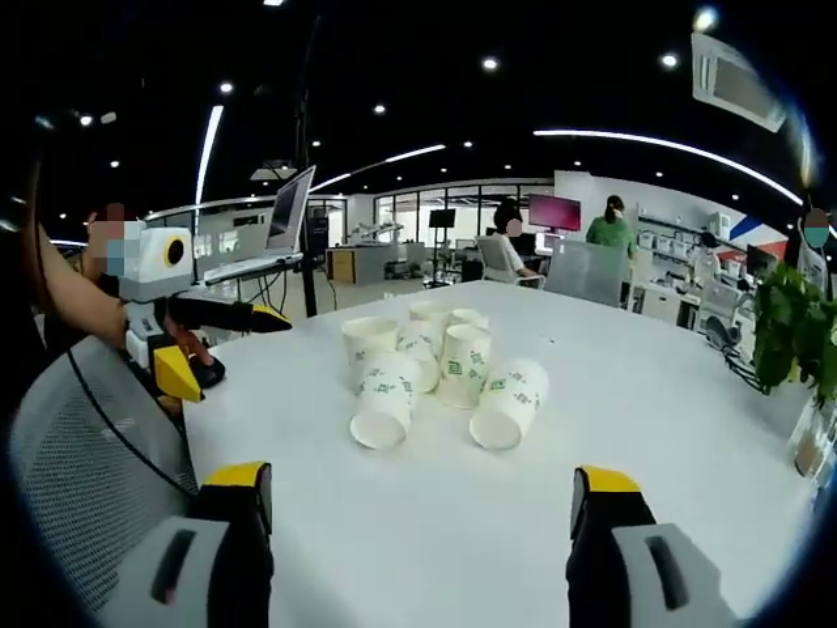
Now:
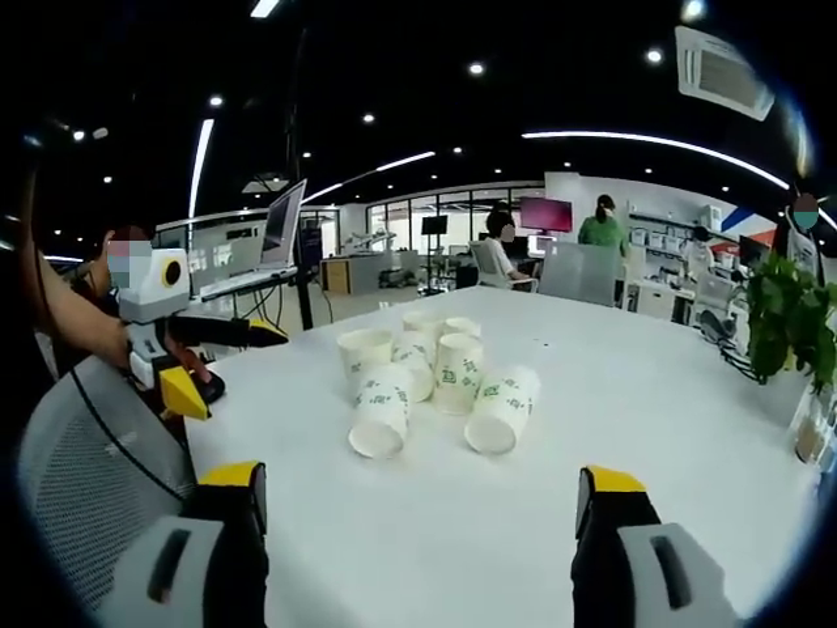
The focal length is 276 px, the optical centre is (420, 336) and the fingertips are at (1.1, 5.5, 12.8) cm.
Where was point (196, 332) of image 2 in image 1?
[197, 315]
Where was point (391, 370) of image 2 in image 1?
[396, 359]
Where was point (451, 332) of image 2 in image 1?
[458, 324]
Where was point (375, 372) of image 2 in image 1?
[380, 360]
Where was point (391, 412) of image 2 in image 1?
[395, 402]
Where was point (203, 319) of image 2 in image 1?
[204, 302]
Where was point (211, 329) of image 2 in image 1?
[212, 312]
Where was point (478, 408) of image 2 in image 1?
[483, 402]
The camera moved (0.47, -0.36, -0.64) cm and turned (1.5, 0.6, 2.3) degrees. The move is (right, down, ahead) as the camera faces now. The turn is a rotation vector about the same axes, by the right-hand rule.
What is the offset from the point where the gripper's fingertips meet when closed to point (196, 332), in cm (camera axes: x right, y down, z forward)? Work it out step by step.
Same point in image 1: (197, 315)
Lens distortion: too large to triangulate
Depth by eye ≈ 21.5 cm
Right of the camera ≈ -22.9 cm
Down from the camera ≈ -0.4 cm
Offset = (right, down, depth) − fingertips = (-22.9, -0.4, 21.5) − (1.1, 5.5, 12.8) = (-24.0, -5.9, 8.7) cm
Would closing now pinch that exact spot? no
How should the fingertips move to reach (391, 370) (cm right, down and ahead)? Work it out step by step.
Same point in image 1: (396, 359)
Lens distortion: small
Without the rotation = (396, 359) rotated by (-1.5, -0.6, -2.3) degrees = (394, 367)
Shift in x = 394 − 391 = 3 px, too small to triangulate
Depth by eye ≈ 29.0 cm
Right of the camera = (x − centre x) × depth / focal length = (391 − 420) × 29.0 / 276 = -3.0 cm
Down from the camera = (y − centre y) × depth / focal length = (370 − 336) × 29.0 / 276 = 3.6 cm
Offset = (right, down, depth) − fingertips = (-3.0, 3.6, 29.0) − (1.1, 5.5, 12.8) = (-4.1, -1.9, 16.2) cm
Would closing now pinch that exact spot? no
